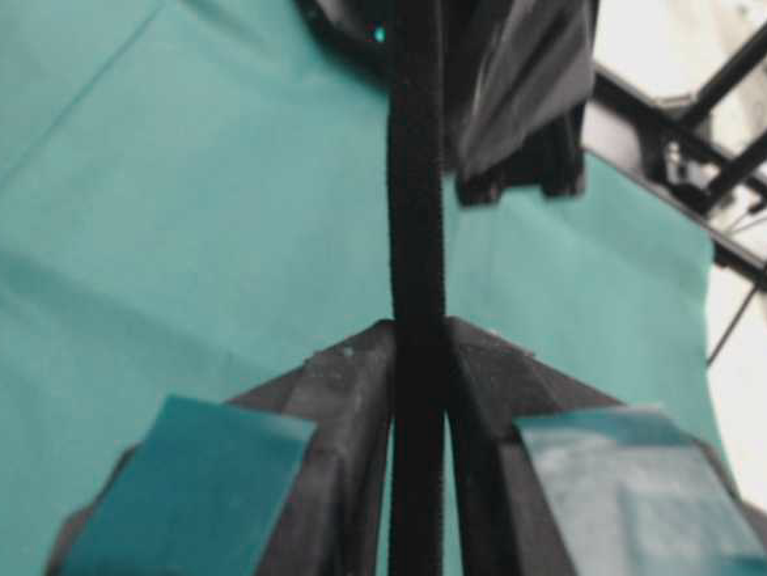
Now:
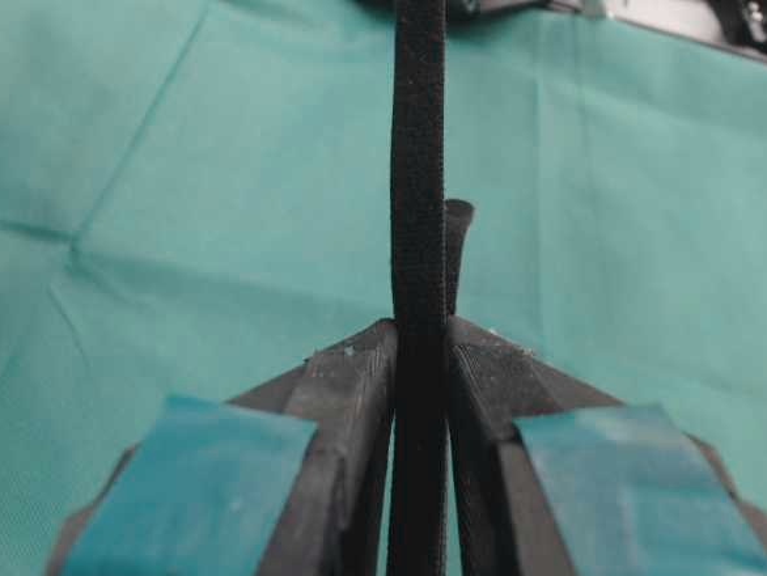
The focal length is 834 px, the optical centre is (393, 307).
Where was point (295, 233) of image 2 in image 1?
[202, 272]
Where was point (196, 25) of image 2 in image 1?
[148, 20]
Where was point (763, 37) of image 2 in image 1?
[676, 180]
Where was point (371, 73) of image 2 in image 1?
[312, 120]
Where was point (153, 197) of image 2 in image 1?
[62, 196]
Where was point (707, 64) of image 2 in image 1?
[622, 194]
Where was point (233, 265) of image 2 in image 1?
[131, 292]
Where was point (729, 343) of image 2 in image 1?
hidden
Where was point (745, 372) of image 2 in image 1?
hidden
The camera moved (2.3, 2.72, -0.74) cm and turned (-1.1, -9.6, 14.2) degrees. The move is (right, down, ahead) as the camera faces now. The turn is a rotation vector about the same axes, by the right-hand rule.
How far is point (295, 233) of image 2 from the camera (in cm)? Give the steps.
In image 1: (202, 272)
Lens distortion: small
With the camera's turn undone = (202, 272) rotated by (1.1, 9.6, -14.2) degrees = (339, 287)
Disparity in y = 287 - 233 = 54 px
Pixels from centre = 287 - 307 = -20 px
Depth = (focal length * move down - pixels from centre * move ahead) / disparity = (834 * 2.72 - (-20) * (-0.74)) / 54 = (2268.48 - 14.8) / 54 = 2253.68 / 54 = 41.7 cm
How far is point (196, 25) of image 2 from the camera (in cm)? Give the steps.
In image 1: (148, 20)
Lens distortion: small
With the camera's turn undone = (148, 20) rotated by (1.1, 9.6, -14.2) degrees = (230, 64)
Disparity in y = 64 - 25 = 39 px
Pixels from centre = 64 - 307 = -243 px
Depth = (focal length * move down - pixels from centre * move ahead) / disparity = (834 * 2.72 - (-243) * (-0.74)) / 39 = (2268.48 - 179.82) / 39 = 2088.66 / 39 = 53.6 cm
